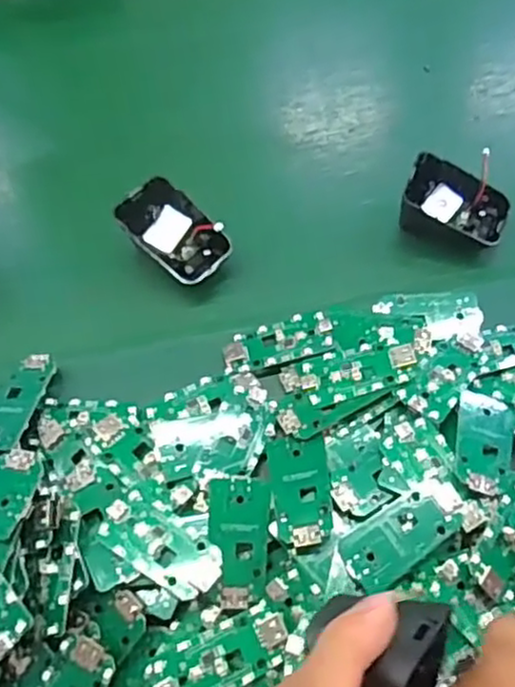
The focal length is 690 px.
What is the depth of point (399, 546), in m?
0.333
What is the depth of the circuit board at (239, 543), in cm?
34.5
